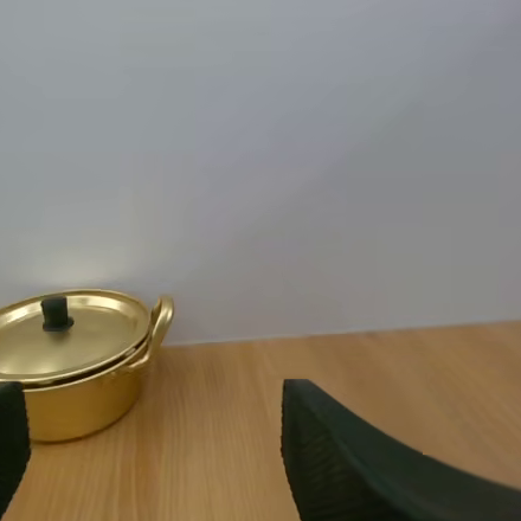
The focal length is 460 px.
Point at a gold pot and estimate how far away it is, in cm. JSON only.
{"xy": [58, 384], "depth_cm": 34.4}
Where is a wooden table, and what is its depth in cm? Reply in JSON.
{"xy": [409, 354], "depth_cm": 47.4}
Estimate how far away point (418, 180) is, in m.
0.46
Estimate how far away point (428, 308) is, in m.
0.52
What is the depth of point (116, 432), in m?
0.39
